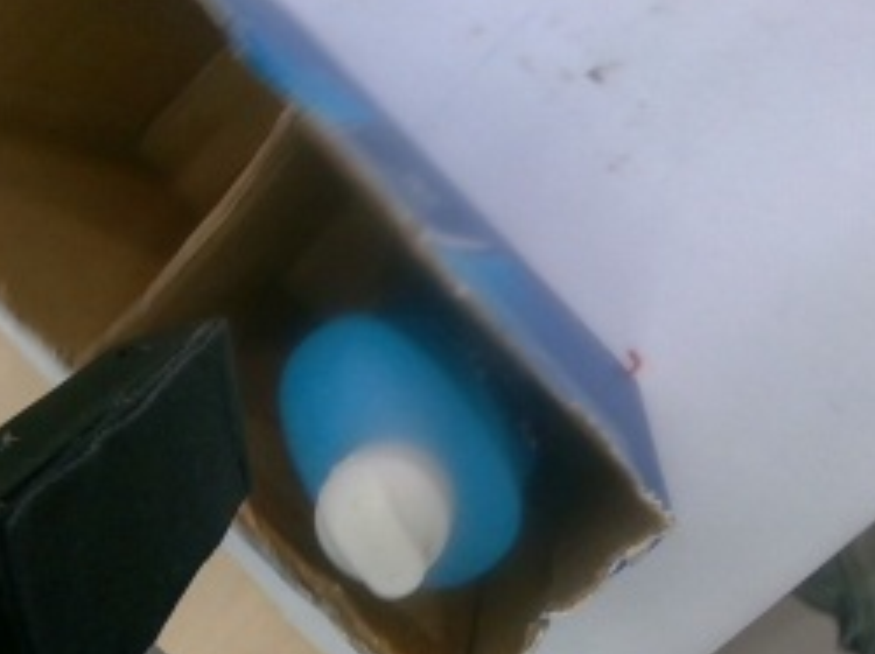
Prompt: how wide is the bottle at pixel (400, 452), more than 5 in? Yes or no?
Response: No

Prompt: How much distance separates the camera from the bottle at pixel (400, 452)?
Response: 18.6 cm

